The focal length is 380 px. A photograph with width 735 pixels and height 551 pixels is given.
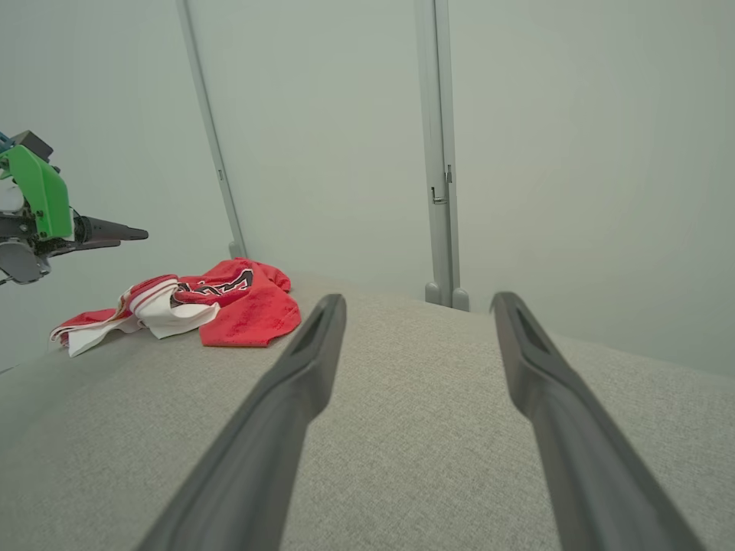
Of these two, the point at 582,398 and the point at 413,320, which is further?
the point at 413,320

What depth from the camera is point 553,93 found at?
0.521 meters

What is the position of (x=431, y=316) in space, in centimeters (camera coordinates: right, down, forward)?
(7.3, 4.7, 42.8)

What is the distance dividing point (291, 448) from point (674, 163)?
56.7cm

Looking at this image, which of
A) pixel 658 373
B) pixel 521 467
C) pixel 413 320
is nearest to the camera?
pixel 521 467

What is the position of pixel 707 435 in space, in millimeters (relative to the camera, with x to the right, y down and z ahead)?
(210, 100, 210)

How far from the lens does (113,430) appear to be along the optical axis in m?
0.311

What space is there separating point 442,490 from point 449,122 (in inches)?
24.29

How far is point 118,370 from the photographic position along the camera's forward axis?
0.403 m

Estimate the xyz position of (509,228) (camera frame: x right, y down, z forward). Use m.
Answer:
(0.250, -0.083, 0.644)

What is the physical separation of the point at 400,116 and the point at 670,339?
594 millimetres

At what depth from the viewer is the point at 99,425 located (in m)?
0.322

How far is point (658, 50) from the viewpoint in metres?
0.411

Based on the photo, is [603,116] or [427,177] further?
[427,177]

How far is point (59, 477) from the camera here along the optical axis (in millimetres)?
279

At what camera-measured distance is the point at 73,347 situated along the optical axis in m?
0.475

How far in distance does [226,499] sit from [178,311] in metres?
0.421

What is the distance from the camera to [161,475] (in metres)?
0.255

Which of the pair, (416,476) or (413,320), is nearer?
(416,476)

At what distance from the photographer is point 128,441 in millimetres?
295

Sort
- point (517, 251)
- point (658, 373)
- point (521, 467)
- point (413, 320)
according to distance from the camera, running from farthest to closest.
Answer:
point (517, 251), point (413, 320), point (658, 373), point (521, 467)

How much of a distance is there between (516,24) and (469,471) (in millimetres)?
596
